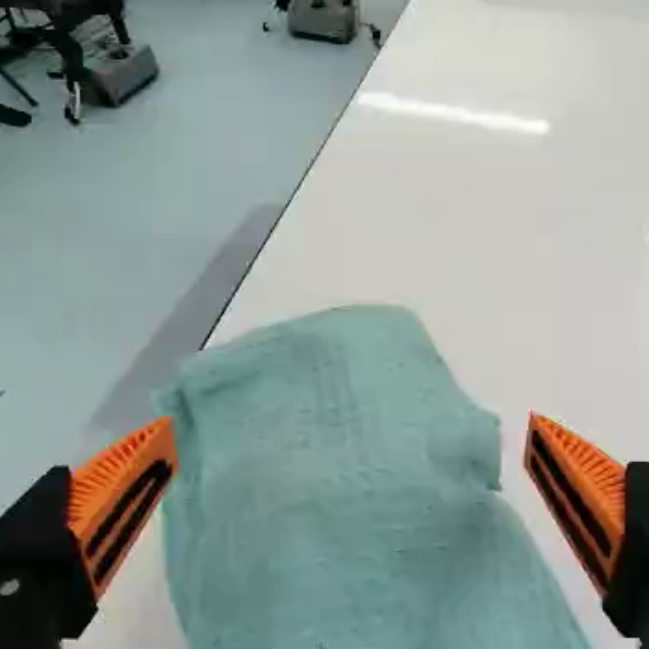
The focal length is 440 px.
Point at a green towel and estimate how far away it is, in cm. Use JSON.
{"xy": [371, 607], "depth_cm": 14.8}
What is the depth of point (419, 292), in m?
0.282
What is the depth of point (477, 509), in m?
0.169
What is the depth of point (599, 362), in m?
0.254
